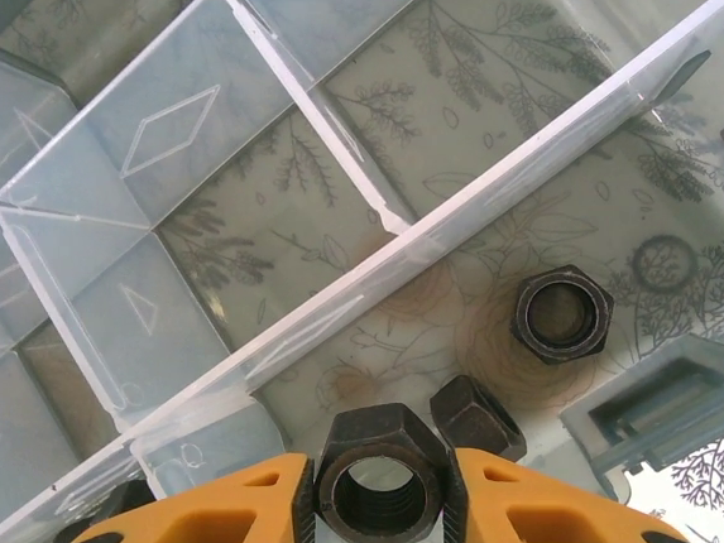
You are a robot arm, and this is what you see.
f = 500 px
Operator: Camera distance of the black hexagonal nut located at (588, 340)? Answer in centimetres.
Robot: Roughly 12.4 centimetres from the viewpoint.
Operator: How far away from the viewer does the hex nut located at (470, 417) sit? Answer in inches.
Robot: Around 4.8 inches.
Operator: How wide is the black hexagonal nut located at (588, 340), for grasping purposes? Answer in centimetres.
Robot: roughly 2.3 centimetres
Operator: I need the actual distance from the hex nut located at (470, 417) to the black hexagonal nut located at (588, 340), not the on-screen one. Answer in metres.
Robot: approx 0.035 metres
